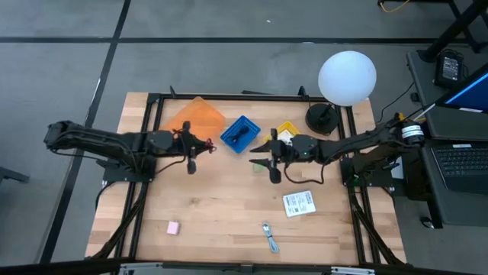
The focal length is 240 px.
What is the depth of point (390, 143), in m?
0.690
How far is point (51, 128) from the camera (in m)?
0.755
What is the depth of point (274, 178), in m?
0.790
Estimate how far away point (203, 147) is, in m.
0.852
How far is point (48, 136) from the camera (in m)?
0.744
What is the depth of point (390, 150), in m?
0.764
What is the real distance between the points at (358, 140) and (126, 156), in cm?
80.4
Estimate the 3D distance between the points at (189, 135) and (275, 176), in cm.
30.7
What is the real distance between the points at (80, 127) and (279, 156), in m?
0.615
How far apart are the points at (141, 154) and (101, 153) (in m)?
0.195
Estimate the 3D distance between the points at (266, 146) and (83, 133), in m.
0.575
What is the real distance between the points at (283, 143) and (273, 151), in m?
0.048
